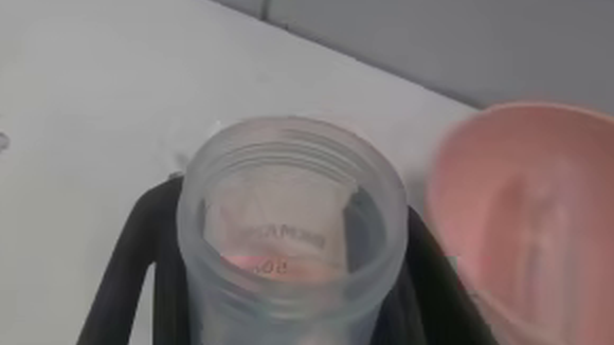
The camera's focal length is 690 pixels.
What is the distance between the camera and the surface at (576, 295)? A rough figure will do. 14in.
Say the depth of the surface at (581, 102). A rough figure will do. 18in.
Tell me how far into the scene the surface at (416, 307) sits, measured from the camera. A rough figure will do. 4in.
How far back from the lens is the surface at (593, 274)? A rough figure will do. 15in.
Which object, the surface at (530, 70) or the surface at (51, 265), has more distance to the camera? The surface at (530, 70).
